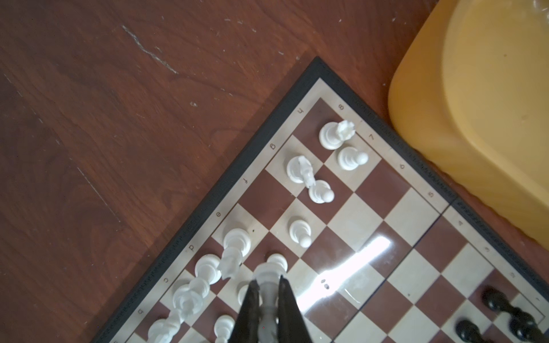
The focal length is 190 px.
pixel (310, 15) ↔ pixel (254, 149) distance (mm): 113
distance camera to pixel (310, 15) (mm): 156
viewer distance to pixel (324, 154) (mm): 147
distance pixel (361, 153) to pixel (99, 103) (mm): 211
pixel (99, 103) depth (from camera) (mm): 156
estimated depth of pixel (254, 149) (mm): 147
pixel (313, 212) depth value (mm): 150
